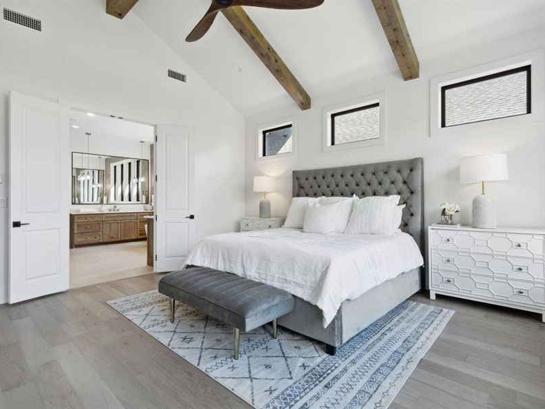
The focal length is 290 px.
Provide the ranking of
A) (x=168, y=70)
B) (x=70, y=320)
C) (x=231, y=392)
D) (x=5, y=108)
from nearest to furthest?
(x=231, y=392) < (x=70, y=320) < (x=5, y=108) < (x=168, y=70)

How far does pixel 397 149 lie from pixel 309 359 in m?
3.08

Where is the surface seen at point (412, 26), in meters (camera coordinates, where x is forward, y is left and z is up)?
(3.44, -1.67, 2.13)

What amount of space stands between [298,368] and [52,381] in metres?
1.62

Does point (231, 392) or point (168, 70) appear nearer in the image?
point (231, 392)

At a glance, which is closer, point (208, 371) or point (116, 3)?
point (208, 371)

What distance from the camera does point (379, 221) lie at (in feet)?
11.3

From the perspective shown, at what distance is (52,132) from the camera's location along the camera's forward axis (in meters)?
3.62

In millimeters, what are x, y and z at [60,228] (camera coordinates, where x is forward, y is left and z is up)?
(3723, 2743, -305)

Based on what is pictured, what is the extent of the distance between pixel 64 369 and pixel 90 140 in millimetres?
7569

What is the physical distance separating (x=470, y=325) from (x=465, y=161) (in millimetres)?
1700

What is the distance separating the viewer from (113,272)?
15.7ft

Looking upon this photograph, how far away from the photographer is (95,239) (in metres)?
7.62

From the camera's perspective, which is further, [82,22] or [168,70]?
[168,70]

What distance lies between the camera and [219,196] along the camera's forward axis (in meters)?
5.68

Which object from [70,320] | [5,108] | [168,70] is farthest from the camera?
[168,70]

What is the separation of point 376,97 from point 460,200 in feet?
6.03

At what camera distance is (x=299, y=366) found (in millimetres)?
2042

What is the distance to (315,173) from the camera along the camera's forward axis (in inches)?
190

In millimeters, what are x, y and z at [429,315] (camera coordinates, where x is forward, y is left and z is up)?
(2951, -1607, -1133)

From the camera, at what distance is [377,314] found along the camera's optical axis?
262 cm

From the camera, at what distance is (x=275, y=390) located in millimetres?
1775

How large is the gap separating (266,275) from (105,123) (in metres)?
6.43
